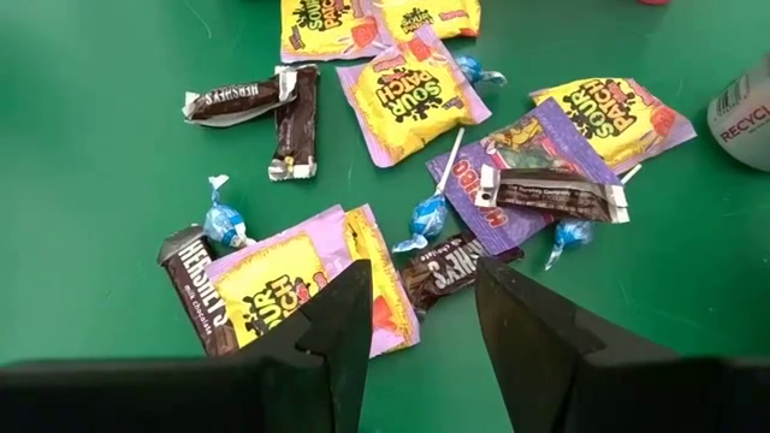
Prompt: Choose right or left: where is the yellow Sour Patch packet at (413, 98) relative to the dark brown bar wrapper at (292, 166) in the photo?
(1) right (2) left
Response: 1

Prompt: The blue packet at (223, 224) doesn't move. Which way, right or left, does the yellow Sour Patch packet at (413, 98) need to travel in the image to reach it?
(1) left (2) right
Response: 1

Prompt: Toward the blue packet at (223, 224) in the image: is the yellow Sour Patch packet at (413, 98) moved up or down?
(1) down (2) up
Response: 1

Prompt: vertically in the picture, does the yellow Sour Patch packet at (413, 98) go down or up to reach the dark brown bar wrapper?
(1) down (2) up
Response: 1

